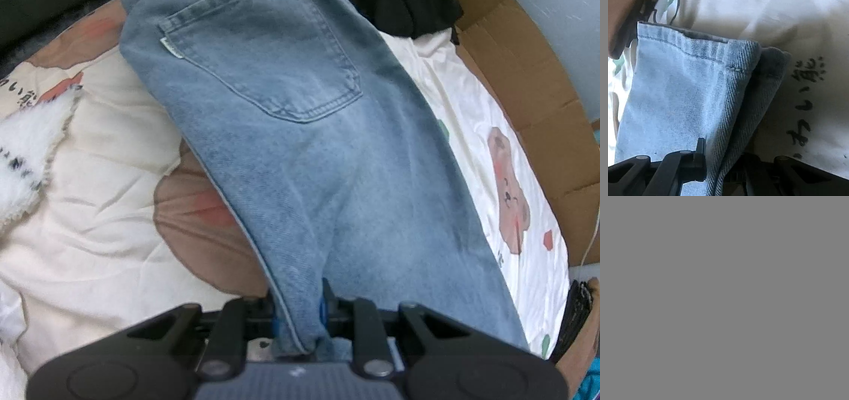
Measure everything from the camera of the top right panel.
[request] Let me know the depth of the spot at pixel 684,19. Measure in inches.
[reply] 8.1 inches, roughly.
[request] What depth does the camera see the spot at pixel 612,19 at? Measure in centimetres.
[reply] Approximately 22.8 centimetres.
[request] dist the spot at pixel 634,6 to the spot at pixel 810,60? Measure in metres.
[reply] Looks like 0.227 metres.
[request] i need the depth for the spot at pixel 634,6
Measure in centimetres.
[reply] Somewhere near 22.9 centimetres.
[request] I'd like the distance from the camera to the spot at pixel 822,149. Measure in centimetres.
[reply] 13.1 centimetres.
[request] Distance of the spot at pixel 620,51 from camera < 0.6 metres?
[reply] Yes.
